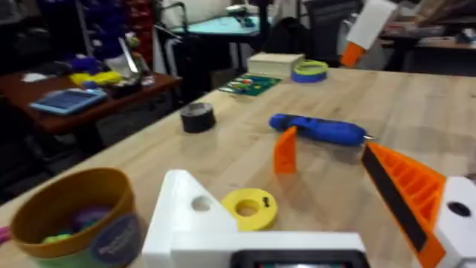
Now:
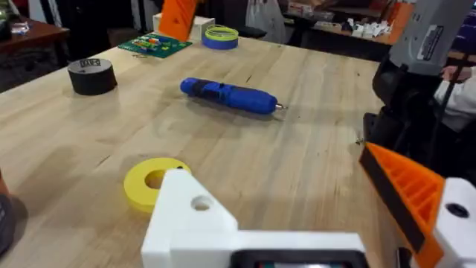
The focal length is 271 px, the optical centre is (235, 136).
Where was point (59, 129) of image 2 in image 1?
[172, 162]
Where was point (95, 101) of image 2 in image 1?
[199, 138]
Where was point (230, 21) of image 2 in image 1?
[322, 50]
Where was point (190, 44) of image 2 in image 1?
[280, 80]
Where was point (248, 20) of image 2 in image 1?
[339, 49]
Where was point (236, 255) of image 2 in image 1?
on the gripper
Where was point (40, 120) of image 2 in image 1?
[159, 154]
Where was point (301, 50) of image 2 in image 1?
[399, 74]
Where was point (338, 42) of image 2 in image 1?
[452, 58]
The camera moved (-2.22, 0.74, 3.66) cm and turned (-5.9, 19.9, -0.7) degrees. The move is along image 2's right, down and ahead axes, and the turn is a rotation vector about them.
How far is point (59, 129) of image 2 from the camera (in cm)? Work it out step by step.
In image 1: (172, 162)
Lens distortion: small
Without the rotation = (172, 162) rotated by (5.9, -19.9, 0.7) degrees = (59, 134)
Disparity in y = 134 − 129 = 5 px, too small to triangulate
Depth ≈ 46.0 cm
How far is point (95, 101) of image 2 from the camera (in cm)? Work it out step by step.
In image 1: (199, 138)
Lens distortion: small
Without the rotation = (199, 138) rotated by (5.9, -19.9, 0.7) degrees = (94, 107)
Disparity in y = 107 − 101 = 6 px, too small to triangulate
Depth ≈ 54.3 cm
